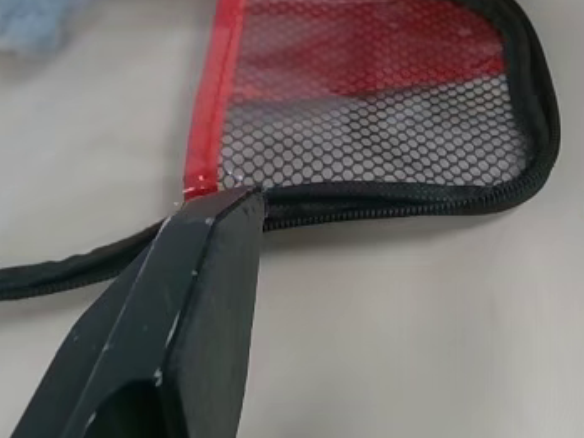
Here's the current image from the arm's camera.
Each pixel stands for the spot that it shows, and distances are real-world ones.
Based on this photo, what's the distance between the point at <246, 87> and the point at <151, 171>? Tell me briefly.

That's roughly 4.6 cm.

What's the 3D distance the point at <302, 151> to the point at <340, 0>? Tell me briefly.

Estimated: 8.2 cm.

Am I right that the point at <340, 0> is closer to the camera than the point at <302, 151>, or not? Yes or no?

no

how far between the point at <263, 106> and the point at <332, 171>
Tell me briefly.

Best guess: 3.8 cm.

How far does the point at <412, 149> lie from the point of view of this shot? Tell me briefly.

Estimated at 22.1 cm.

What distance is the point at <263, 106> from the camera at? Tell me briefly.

It's 23.3 cm away.

